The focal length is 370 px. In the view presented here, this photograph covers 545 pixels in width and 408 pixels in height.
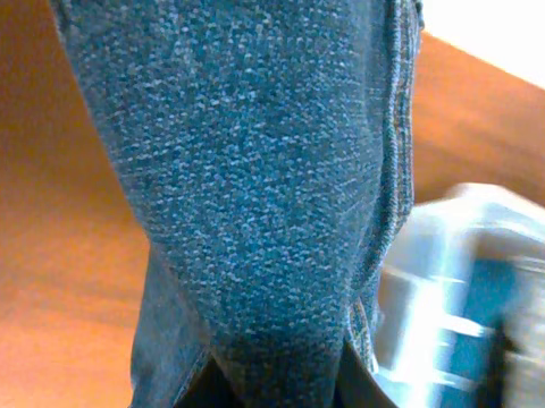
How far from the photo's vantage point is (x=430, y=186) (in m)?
0.46

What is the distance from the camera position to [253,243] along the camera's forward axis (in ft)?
0.22

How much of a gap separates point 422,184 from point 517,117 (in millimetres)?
202

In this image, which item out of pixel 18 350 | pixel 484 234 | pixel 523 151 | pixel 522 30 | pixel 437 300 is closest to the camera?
pixel 437 300

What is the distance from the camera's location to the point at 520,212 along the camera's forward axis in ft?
1.01

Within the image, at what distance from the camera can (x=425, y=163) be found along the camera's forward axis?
1.505 feet

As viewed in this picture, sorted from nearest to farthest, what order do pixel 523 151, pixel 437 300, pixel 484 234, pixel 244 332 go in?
pixel 244 332 → pixel 437 300 → pixel 484 234 → pixel 523 151

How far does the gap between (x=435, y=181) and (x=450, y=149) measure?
0.05 meters

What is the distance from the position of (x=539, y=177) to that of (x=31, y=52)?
2.111 feet

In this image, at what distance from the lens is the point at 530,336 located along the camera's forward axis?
14.62 inches

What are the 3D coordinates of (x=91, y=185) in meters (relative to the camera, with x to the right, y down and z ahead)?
(-0.163, -0.017, 0.340)

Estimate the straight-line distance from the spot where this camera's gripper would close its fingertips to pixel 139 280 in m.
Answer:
0.28

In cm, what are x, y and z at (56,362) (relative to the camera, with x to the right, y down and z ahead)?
(-18.6, 13.7, 32.3)

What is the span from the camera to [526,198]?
0.51 m

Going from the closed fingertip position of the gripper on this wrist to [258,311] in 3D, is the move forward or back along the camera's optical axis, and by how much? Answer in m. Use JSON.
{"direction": "back", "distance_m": 0.029}

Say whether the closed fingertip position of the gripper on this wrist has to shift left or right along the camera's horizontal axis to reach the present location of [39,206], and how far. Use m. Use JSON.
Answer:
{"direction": "left", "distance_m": 0.205}

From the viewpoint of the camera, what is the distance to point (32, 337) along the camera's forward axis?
31.9 cm

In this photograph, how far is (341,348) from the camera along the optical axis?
0.07m

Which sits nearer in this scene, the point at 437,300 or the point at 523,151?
the point at 437,300

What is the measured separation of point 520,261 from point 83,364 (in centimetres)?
44.0

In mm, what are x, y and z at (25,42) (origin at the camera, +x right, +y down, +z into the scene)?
(-216, -142, 330)

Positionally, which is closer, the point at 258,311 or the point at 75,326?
the point at 258,311

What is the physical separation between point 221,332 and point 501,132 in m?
0.56

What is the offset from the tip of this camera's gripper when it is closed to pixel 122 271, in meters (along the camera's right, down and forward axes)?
(-0.141, 0.028, 0.249)

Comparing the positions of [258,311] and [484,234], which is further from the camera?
[484,234]

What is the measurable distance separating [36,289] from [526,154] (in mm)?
621

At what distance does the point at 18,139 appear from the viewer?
32.4 cm
